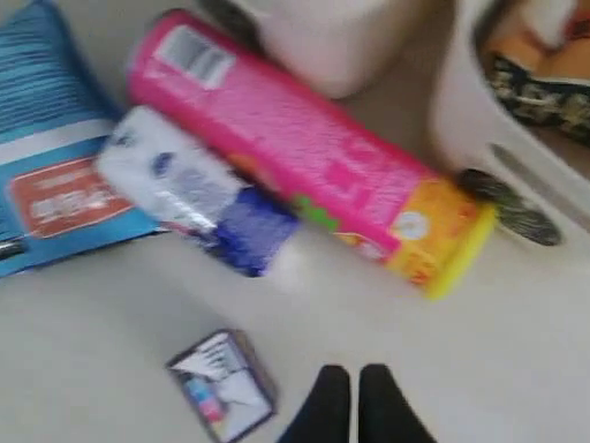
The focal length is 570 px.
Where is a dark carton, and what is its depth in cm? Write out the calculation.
Pixel: (224, 387)
Endpoints: (198, 341), (254, 429)
Apparent size = sqrt((254 - 198)^2 + (429 - 341)^2) = 104 px
Real size: about 4.8 cm
Distance = focal length * real size / apparent size = 570 * 4.8 / 104 = 26.3 cm
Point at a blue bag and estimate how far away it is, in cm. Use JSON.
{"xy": [48, 139], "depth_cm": 30.9}
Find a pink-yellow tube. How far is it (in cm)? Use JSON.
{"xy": [309, 151], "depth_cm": 31.0}
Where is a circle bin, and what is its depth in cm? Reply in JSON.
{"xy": [463, 121], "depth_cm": 28.4}
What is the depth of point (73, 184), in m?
0.315
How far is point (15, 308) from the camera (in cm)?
34.6
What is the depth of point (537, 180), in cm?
27.7
